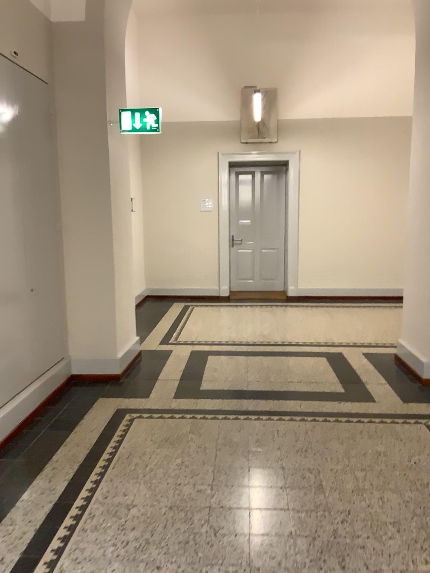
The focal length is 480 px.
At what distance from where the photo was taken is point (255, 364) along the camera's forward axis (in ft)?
15.2

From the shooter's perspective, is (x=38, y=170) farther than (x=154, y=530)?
Yes

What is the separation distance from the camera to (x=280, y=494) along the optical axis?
2.53 meters

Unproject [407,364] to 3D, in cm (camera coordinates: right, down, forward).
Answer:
(181, 76, 452)

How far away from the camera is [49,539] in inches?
86.2

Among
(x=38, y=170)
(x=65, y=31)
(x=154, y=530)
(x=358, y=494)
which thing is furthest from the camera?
(x=65, y=31)

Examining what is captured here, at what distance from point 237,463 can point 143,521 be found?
0.73m

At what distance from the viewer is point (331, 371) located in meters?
4.43

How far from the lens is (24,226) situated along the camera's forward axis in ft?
11.1

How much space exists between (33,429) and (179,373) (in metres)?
1.45

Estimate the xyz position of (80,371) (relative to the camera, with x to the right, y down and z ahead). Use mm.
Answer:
(-1201, 771, 4254)

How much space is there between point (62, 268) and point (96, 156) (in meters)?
1.00

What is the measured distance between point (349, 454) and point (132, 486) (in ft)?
4.32

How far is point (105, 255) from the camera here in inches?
167

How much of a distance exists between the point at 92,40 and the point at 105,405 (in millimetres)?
3000

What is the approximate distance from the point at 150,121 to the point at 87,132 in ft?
1.77

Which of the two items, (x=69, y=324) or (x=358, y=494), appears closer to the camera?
(x=358, y=494)

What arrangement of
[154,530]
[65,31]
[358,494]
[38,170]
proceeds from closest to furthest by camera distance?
[154,530], [358,494], [38,170], [65,31]

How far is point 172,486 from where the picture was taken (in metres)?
2.62

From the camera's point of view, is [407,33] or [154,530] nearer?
[154,530]

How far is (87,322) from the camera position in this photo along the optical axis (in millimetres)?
4266

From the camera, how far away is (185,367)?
4566 millimetres

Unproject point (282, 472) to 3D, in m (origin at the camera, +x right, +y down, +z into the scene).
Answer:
(0.38, 1.08, 2.75)
